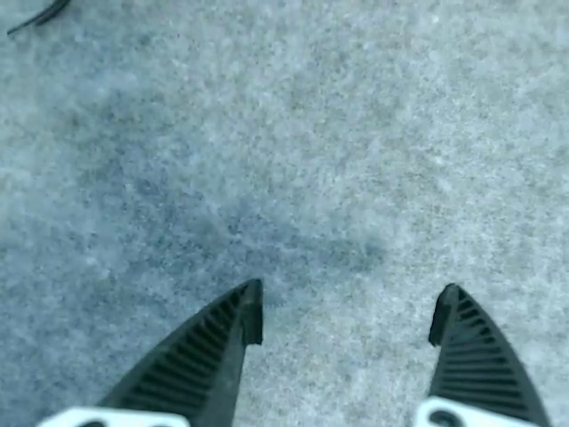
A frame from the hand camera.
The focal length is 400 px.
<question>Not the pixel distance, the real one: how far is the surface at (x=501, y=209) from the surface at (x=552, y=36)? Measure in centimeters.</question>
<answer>I'd say 8.6 centimeters.</answer>
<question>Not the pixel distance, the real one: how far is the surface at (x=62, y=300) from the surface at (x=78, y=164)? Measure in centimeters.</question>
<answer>I'd say 5.1 centimeters.</answer>
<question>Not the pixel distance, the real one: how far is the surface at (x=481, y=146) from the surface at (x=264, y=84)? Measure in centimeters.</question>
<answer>I'd say 9.4 centimeters.</answer>
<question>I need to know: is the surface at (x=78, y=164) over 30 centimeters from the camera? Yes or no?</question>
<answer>no</answer>
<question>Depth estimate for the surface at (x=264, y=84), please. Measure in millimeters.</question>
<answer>I'd estimate 167 millimeters.</answer>
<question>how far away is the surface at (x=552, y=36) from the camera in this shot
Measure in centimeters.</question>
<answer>It's roughly 18.1 centimeters from the lens.</answer>
